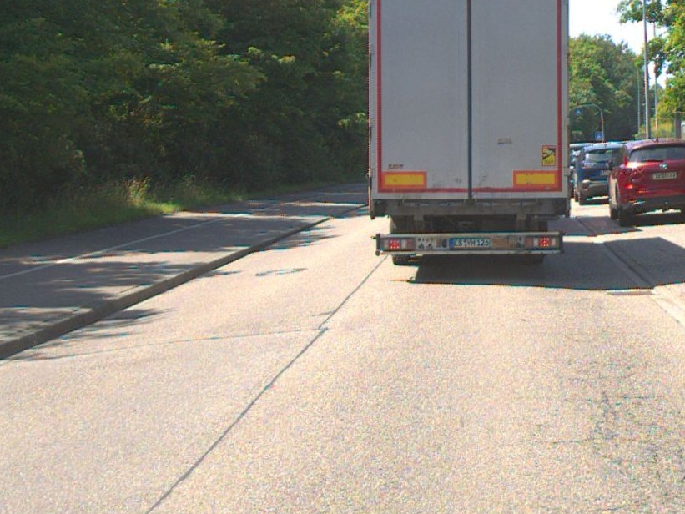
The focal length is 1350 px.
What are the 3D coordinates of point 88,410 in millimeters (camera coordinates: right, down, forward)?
(-1648, 950, 9208)

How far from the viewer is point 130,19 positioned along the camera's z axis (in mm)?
36041

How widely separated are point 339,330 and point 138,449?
4801 millimetres

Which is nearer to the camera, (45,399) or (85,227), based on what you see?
(45,399)

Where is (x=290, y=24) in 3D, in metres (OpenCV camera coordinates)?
(-1.97, -8.36, 51.03)

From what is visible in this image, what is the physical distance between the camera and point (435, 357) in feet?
34.4

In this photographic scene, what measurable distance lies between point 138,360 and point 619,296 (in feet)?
19.7

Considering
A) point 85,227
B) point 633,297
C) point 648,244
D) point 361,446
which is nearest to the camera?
point 361,446

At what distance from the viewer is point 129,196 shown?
3842cm

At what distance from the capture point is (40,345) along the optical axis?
45.9 feet

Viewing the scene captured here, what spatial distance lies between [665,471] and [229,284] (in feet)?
41.9

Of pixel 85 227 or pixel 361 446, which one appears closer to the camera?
pixel 361 446

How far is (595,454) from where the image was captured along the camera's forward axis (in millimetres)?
6984

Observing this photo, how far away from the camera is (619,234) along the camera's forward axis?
81.6 feet

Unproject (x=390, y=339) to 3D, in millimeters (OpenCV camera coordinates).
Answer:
(413, 663, 11501)

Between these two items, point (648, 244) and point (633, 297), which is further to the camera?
point (648, 244)

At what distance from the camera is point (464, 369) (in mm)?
9883

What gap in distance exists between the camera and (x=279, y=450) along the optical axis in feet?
24.1

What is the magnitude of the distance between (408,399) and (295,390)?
32.8 inches

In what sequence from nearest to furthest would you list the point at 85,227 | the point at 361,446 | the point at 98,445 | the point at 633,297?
the point at 361,446
the point at 98,445
the point at 633,297
the point at 85,227

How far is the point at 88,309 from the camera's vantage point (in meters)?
16.1

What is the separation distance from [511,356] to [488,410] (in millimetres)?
2200

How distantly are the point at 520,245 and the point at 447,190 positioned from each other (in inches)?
46.0
